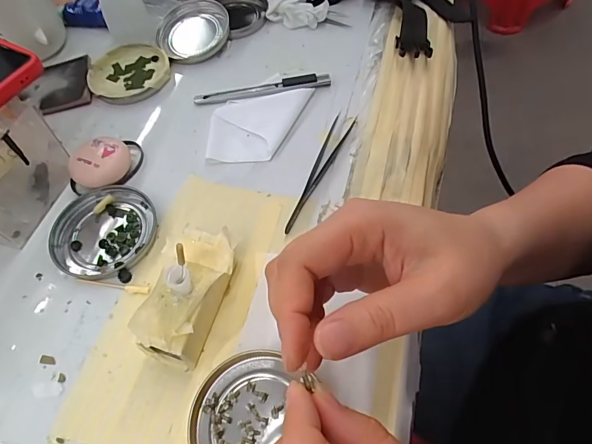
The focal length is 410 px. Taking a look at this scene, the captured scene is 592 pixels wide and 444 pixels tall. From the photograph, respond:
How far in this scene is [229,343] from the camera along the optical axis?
0.257 metres

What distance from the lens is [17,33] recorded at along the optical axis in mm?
388

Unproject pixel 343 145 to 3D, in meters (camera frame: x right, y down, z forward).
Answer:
(0.039, -0.064, 0.339)

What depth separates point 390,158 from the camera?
1.062 feet

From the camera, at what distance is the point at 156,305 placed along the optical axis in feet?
0.788

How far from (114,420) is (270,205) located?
6.97 inches

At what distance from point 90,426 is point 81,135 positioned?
0.251 meters

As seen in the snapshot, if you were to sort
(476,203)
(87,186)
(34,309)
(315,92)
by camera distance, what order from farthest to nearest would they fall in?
(476,203), (315,92), (87,186), (34,309)

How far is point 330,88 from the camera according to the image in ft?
1.232

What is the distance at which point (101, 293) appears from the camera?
0.918 ft

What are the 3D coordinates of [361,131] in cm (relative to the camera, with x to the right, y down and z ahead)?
(5.5, -7.6, 34.4)

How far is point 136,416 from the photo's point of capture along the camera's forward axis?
23.8 cm

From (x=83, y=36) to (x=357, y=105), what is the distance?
33.3cm

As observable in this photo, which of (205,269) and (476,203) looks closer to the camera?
(205,269)

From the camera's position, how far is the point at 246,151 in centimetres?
34.1

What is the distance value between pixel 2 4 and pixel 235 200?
0.963ft

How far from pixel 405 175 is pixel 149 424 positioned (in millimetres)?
246

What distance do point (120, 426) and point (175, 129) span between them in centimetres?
23.9

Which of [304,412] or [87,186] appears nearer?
[304,412]

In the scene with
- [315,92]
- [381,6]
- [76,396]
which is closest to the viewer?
[76,396]

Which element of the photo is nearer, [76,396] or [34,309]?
[76,396]

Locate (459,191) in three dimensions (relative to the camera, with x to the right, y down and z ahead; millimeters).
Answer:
(523, -98, 1324)

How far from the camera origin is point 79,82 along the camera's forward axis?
0.391m
